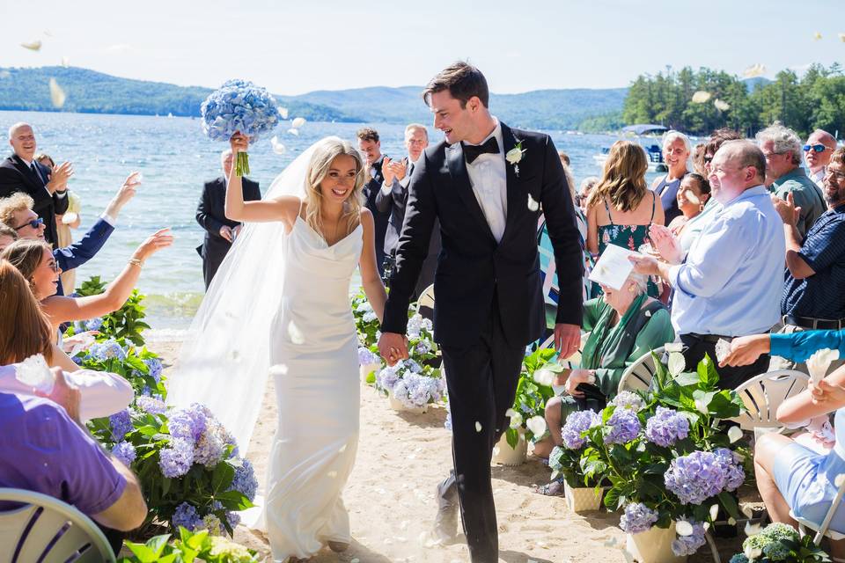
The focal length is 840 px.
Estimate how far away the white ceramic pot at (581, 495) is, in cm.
457.4
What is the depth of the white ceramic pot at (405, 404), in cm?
662.5
